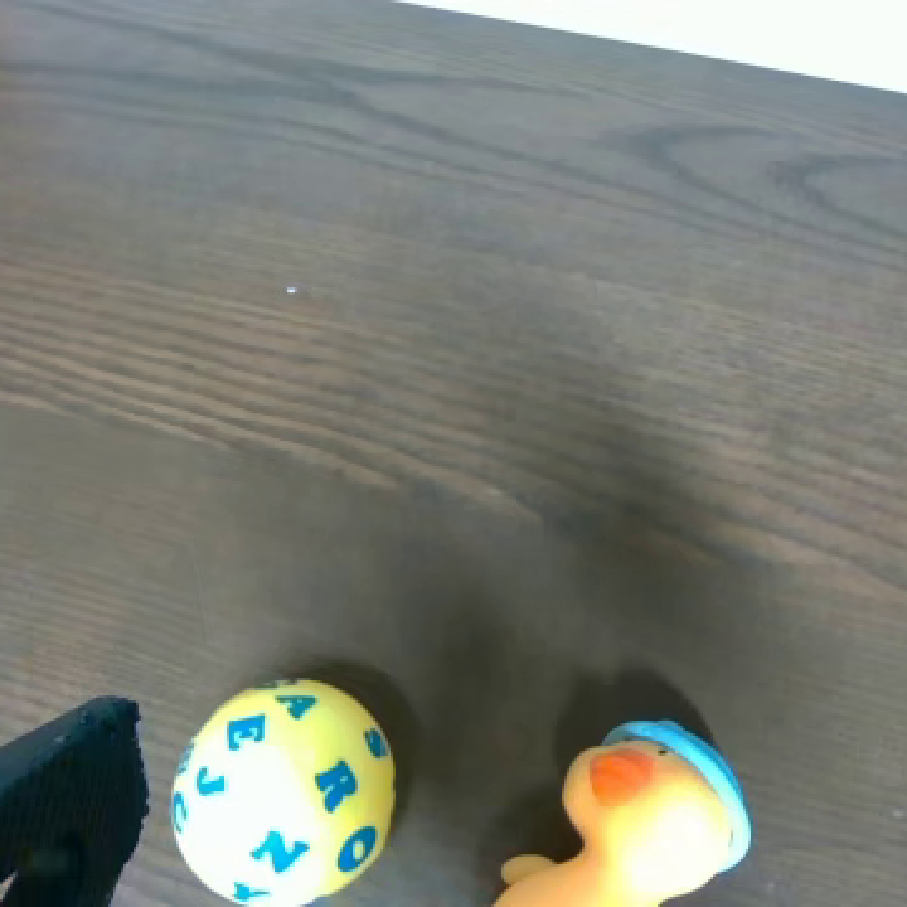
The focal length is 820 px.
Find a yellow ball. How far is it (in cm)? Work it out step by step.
Location: (283, 779)
Endpoints: (172, 793), (394, 793)
Apparent size = 394 - 172 = 222 px
Real size ≈ 6.3 cm
Depth = focal length · real size / apparent size = 820 · 6.3 / 222 = 23.3 cm
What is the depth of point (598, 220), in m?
0.44
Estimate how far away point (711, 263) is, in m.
0.43
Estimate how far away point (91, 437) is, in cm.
35.5
